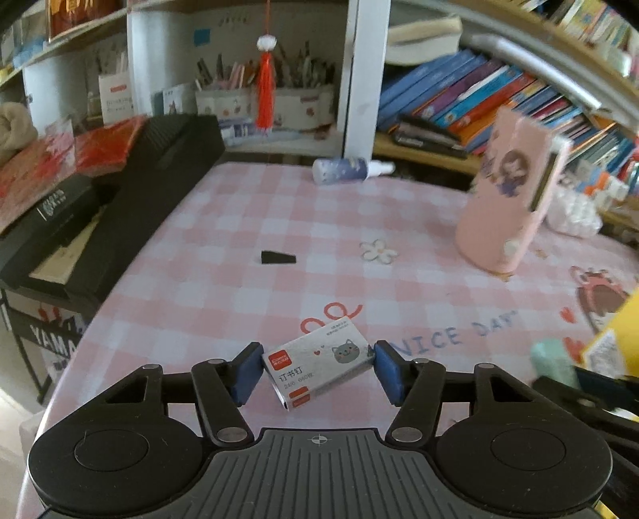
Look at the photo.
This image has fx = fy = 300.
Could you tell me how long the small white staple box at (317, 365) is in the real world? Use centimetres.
around 5.0 cm
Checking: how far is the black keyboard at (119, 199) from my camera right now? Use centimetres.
around 27.7 cm
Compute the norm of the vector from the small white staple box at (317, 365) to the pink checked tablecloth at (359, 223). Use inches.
around 8.7 in
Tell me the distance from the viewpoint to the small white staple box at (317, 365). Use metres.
around 0.133 m
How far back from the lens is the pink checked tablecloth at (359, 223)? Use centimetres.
around 32.6 cm
